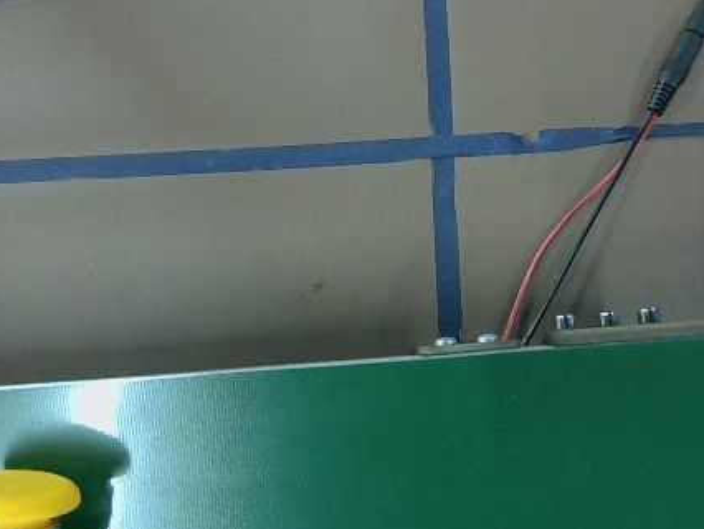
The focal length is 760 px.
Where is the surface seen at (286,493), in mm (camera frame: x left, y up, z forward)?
(21, -76, 255)

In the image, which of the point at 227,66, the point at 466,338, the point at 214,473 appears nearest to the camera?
the point at 214,473

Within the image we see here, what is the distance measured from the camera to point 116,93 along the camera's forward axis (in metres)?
0.34

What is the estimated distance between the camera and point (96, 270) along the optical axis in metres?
0.34

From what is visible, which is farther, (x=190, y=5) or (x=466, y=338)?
(x=190, y=5)

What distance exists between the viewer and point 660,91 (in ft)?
1.03

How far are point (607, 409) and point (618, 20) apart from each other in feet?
0.58

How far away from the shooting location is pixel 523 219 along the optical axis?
32.1 cm

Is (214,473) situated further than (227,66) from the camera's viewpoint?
No

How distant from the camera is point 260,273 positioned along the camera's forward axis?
0.33m

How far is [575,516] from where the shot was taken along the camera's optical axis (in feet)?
0.80

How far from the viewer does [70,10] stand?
1.151ft

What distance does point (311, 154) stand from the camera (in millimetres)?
333

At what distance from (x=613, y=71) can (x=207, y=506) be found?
23.8 centimetres

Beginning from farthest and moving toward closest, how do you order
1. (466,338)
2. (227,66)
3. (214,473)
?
(227,66) > (466,338) > (214,473)

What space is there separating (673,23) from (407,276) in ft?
0.52

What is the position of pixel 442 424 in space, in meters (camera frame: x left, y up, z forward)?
(-0.030, -0.053, 0.250)

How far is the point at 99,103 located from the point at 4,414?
5.67 inches

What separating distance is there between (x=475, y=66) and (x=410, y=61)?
0.03 meters

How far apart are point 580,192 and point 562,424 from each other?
0.376 ft

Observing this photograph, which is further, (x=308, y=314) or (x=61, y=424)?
(x=308, y=314)

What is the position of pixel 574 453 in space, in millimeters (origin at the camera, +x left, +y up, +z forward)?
(-73, -62, 245)

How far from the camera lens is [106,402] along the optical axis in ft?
0.86
